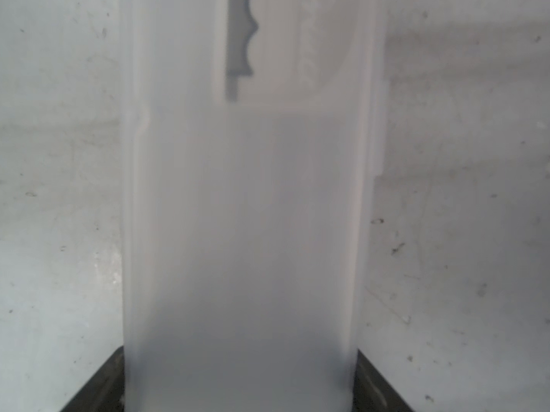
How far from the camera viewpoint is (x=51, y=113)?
0.082 meters

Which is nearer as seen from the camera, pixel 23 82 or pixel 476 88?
pixel 23 82

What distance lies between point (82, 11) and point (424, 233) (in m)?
0.142

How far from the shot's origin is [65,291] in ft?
0.287

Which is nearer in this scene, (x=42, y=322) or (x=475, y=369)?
(x=42, y=322)

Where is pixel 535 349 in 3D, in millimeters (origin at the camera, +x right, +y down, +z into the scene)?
(99, 51, 112)

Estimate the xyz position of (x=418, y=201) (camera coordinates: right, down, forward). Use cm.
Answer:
(5.1, -0.1, 10.2)

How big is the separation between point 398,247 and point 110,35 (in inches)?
4.90

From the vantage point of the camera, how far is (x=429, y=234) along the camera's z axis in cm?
10.4

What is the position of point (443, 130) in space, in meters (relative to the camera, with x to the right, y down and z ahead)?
(0.059, -0.025, 0.101)

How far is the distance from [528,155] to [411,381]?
0.290 ft

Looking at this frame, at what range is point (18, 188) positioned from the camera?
82 mm

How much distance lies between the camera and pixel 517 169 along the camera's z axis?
106mm

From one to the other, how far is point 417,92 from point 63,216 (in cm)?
13.4

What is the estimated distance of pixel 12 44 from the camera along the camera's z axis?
0.259ft

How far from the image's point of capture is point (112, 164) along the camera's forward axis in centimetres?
8.6

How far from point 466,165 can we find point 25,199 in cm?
16.1

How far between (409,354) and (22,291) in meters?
0.151

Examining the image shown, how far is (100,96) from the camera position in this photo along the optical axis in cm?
8.4

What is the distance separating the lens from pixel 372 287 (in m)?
0.102
